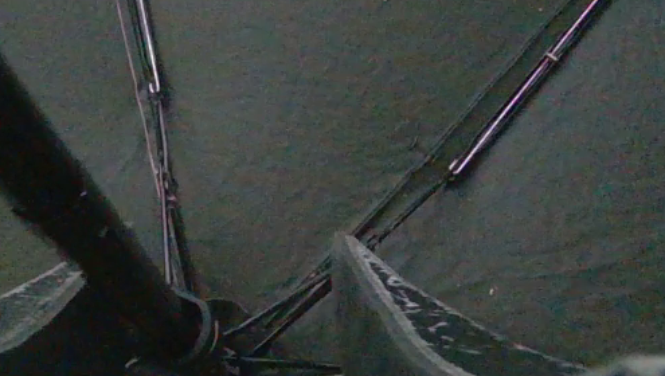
> Which one's further back, the point at (358,308) or the point at (429,312)?
The point at (358,308).
> Give the 3D distance separating the point at (348,314) and the point at (358,308). [inches]
Roughly 0.6 inches.
> How far away does the point at (415,336) sit from the point where this was shot (inches)?
Roughly 3.3 inches.
